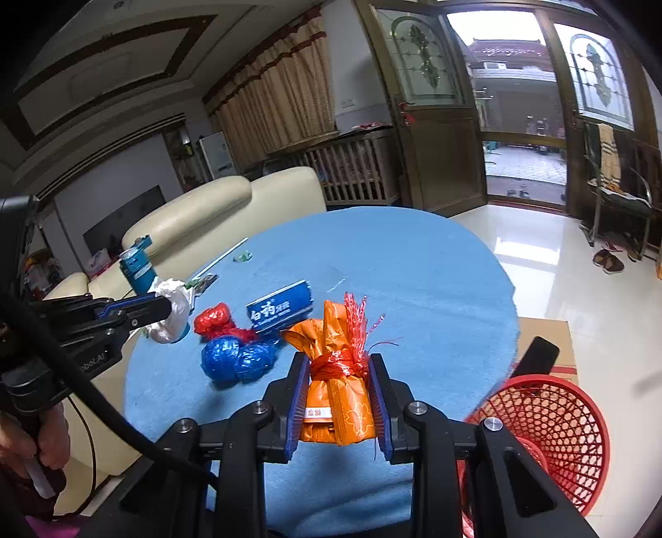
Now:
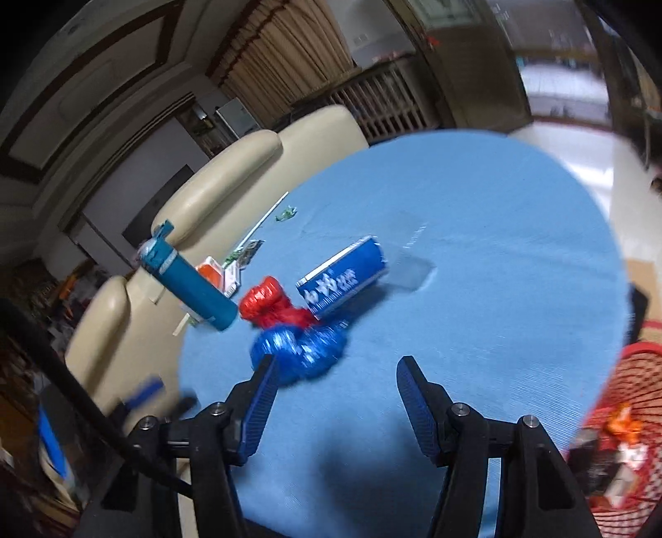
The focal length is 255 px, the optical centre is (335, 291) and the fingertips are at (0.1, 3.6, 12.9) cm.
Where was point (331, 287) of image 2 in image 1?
[271, 312]
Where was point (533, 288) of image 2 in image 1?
[424, 329]
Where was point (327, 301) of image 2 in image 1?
[267, 321]
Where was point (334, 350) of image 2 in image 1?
[267, 360]
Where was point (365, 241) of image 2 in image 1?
[301, 283]
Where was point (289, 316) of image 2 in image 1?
[234, 333]
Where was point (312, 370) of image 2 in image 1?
[249, 372]
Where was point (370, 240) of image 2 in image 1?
[304, 283]
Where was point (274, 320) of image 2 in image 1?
[222, 334]
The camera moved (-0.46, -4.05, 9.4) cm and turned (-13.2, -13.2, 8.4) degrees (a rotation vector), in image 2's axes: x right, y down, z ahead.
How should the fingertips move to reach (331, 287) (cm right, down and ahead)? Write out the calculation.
In image 1: (271, 312)
Lens distortion: small
Without the rotation = (271, 312) rotated by (13.2, 13.2, -8.4) degrees = (330, 258)
Disparity in y = 258 - 287 = -29 px
Pixels from centre = 258 - 291 = -33 px
Depth = (focal length × move down - pixels from centre × move ahead) / disparity = (255 × (-4.05) - (-33) × 9.4) / (-29) = (-1032.75 - (-310.2)) / (-29) = -722.55 / (-29) = 24.9 cm
Right of the camera = (x - centre x) × depth / focal length = (331 - 335) × 24.9 / 255 = -0.4 cm
Down from the camera = (y - centre y) × depth / focal length = (287 - 291) × 24.9 / 255 = -0.4 cm
Offset = (right, down, depth) - fingertips = (-0.4, -0.4, 24.9) - (0.1, 3.6, 12.9) = (-0.5, -4.0, 12.0) cm
Between the fingers? no
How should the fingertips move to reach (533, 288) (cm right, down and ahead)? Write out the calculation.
In image 1: (424, 329)
Lens distortion: too large to triangulate
Depth by eye ≈ 19.9 cm
Right of the camera ≈ 20.0 cm
Down from the camera ≈ -0.4 cm
Offset = (right, down, depth) - fingertips = (20.0, -0.4, 19.9) - (0.1, 3.6, 12.9) = (19.9, -4.0, 7.0) cm
Between the fingers? no
